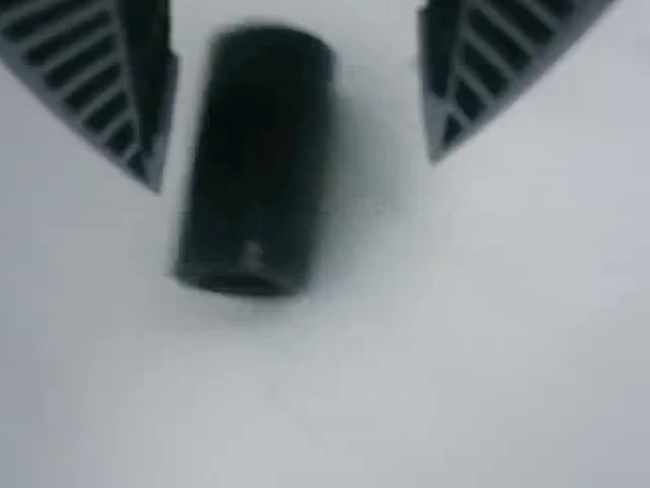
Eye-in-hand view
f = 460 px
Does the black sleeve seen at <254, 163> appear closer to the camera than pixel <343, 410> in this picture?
yes

